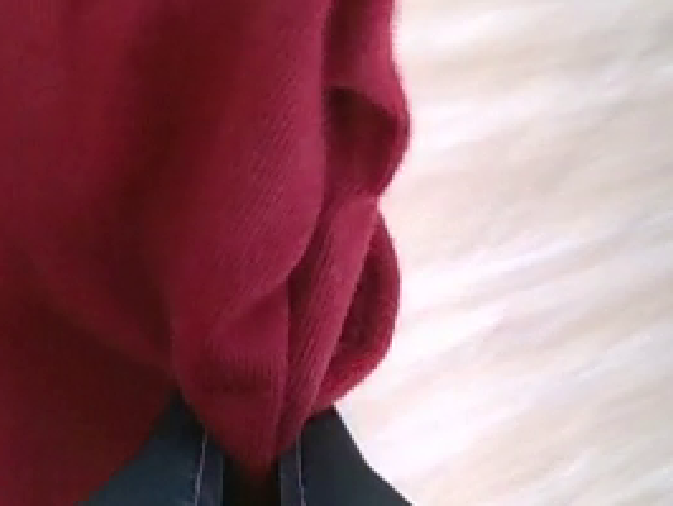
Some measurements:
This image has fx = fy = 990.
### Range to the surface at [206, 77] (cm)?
~11.2 cm.

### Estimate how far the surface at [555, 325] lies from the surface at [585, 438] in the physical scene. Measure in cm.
~3.6 cm.

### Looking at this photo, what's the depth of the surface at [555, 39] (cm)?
~20.7 cm.

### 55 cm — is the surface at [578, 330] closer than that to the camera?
Yes.

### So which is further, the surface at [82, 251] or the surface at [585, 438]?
The surface at [585, 438].

